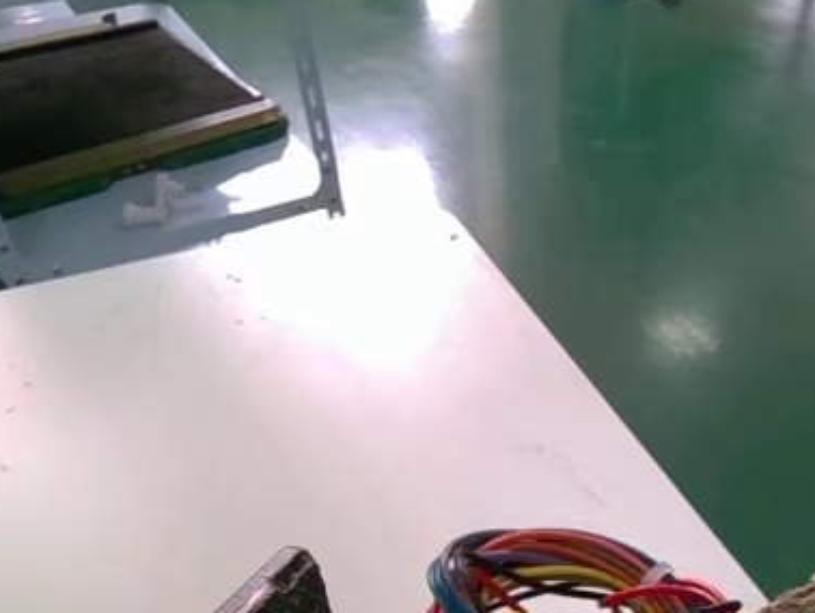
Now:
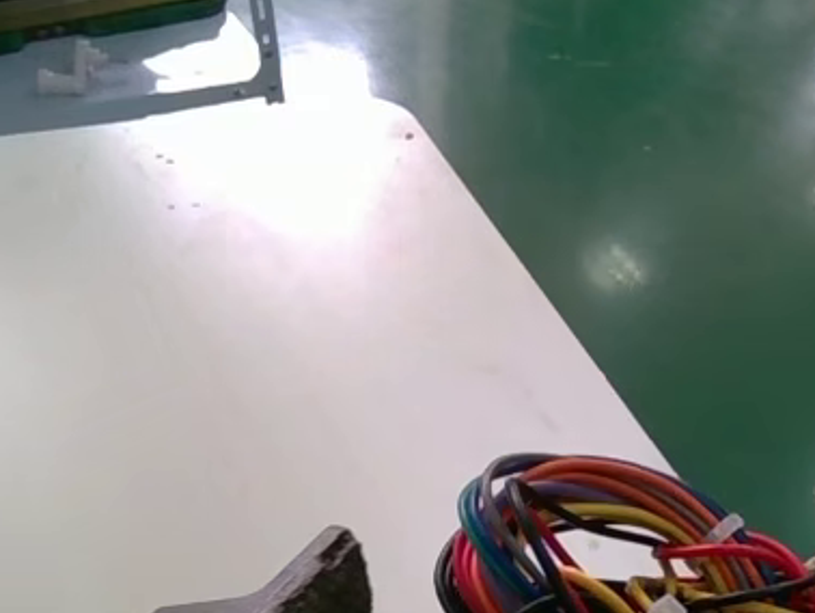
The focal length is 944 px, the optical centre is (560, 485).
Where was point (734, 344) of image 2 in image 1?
[793, 403]
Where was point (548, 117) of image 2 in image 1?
[598, 200]
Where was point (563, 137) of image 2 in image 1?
[613, 217]
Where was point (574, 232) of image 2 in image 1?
[631, 307]
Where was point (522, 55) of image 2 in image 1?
[570, 143]
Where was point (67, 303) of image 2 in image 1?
[152, 416]
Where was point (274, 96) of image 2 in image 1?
[335, 207]
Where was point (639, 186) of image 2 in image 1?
[689, 257]
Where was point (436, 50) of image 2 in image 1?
[488, 147]
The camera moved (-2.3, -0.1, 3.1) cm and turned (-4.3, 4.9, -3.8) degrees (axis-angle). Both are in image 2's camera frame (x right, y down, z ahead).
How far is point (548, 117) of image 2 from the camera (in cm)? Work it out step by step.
Match in image 1: (598, 200)
Lens distortion: small
With the camera's turn undone = (598, 200) rotated by (4.3, -4.9, 3.8) degrees = (539, 122)
Shift in x = 539 - 548 = -9 px, too small to triangulate
Depth: about 222.9 cm
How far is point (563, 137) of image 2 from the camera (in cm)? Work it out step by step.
Match in image 1: (613, 217)
Lens distortion: small
With the camera's turn undone = (613, 217) rotated by (4.3, -4.9, 3.8) degrees = (553, 141)
Shift in x = 553 - 563 = -10 px
Pixels from centre = 553 - 560 = -7 px
Depth = (focal length * move right - pixels from centre * move ahead) / shift = (944 * (-2.3) - (-7) * 3.1) / (-10) = (-2171.2 - (-21.7)) / (-10) = -2149.5 / (-10) = 214.9 cm
